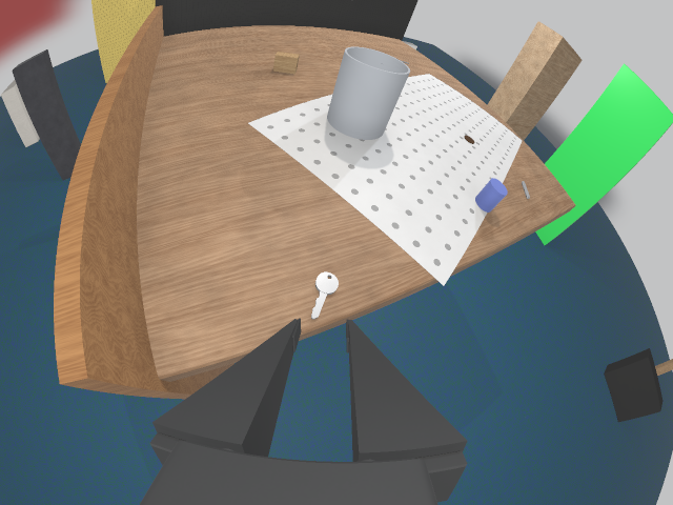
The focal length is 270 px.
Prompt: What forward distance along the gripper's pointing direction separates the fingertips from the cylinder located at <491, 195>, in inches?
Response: Roughly 7.6 in.

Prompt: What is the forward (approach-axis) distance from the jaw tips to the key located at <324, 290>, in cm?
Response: Roughly 7.3 cm.

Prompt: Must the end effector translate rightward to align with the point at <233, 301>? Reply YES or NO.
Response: NO.

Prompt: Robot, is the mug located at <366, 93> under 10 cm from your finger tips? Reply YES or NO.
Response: NO.

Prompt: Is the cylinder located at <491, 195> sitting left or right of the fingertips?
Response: Right.

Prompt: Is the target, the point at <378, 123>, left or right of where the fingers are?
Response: Right.

